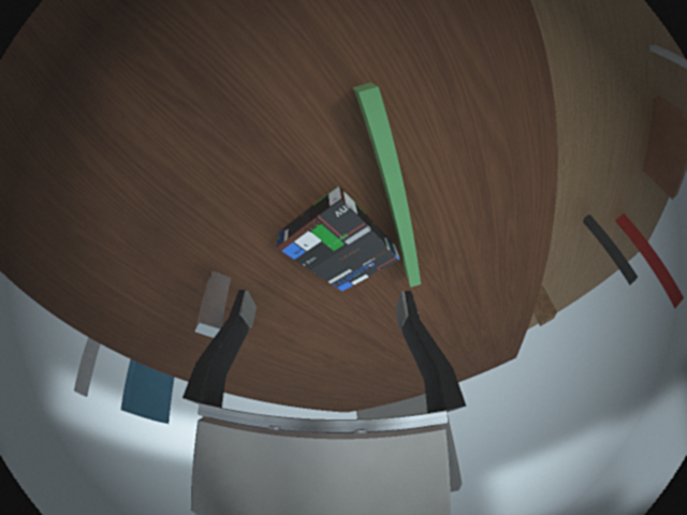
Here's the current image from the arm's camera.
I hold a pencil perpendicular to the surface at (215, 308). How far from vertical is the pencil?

90°

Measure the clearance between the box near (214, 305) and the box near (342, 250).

9.1 centimetres

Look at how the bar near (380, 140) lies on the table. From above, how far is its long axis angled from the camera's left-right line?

71°

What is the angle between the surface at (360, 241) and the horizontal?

0°

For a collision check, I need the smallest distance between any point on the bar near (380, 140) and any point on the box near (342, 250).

0.5 centimetres

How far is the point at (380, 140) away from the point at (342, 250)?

10.3 centimetres

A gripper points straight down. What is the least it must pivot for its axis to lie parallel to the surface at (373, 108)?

90°

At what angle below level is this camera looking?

42°

